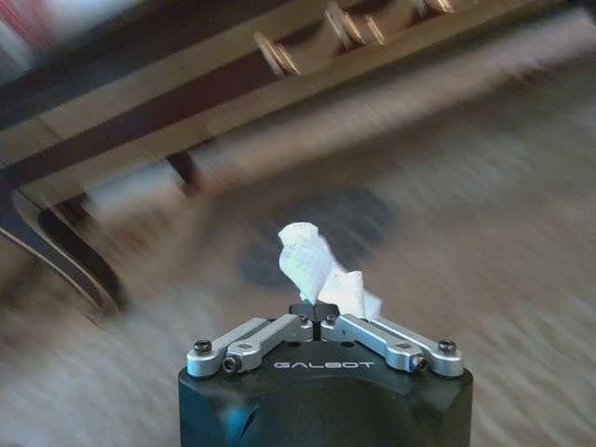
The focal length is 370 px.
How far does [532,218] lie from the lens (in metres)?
0.655

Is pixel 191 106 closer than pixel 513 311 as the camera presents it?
No

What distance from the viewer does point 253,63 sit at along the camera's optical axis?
1.759 ft

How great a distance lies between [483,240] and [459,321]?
0.190 meters

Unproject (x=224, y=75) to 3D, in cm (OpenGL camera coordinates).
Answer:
(-10.6, 23.0, -55.4)

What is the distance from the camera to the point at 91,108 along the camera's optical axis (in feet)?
1.957

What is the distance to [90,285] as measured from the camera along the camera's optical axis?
88.1cm

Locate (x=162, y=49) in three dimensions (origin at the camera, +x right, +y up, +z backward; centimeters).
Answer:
(-19.3, 25.9, -53.0)

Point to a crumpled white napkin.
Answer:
(321, 269)

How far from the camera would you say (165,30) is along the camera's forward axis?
1.677 ft

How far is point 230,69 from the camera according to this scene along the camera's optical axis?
1.794 feet

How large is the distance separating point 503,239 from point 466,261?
3.11 inches

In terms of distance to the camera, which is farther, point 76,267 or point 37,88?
point 76,267

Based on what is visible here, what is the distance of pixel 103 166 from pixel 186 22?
31.8 centimetres

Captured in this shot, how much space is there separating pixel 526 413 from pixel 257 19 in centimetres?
59.7

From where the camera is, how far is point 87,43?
516 millimetres

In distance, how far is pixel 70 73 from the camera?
557 millimetres

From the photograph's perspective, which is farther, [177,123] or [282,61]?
[177,123]
